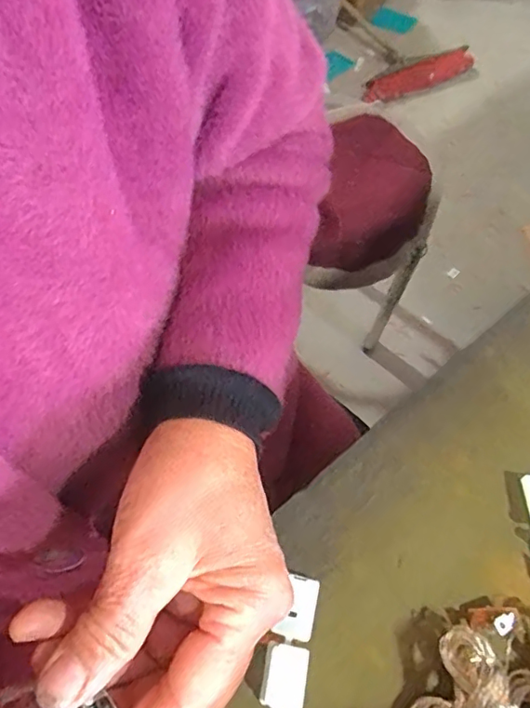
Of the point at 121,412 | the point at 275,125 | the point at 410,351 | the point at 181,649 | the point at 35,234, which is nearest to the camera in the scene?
the point at 35,234

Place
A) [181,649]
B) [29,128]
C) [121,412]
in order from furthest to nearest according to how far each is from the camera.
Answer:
[121,412]
[181,649]
[29,128]

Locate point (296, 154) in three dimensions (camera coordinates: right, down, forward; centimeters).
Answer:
(1.8, -11.3, 29.7)

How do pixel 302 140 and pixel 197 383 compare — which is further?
pixel 302 140

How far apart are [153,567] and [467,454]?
18.7 centimetres

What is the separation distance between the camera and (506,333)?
32.9cm

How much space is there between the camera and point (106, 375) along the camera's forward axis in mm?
226

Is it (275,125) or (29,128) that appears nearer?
(29,128)

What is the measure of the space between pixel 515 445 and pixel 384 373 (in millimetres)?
808

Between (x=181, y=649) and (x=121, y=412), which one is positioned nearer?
(x=181, y=649)

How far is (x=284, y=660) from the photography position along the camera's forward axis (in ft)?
0.804

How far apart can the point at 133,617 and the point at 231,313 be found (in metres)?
0.128

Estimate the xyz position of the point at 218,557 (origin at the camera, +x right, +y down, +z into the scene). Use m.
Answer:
(-0.017, 0.075, 0.199)

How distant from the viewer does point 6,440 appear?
0.752ft

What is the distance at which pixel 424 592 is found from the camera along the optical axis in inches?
10.51

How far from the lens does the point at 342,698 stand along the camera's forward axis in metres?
0.248

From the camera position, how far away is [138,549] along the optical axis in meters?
0.195

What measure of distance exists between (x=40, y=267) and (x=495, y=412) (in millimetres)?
253

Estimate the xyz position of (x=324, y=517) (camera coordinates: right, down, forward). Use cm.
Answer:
(3.1, 8.6, 28.4)

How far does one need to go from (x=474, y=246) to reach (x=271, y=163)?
3.703 ft

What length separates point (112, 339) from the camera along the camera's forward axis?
0.216 metres

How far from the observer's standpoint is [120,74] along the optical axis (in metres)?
0.173

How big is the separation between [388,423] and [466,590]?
91 millimetres
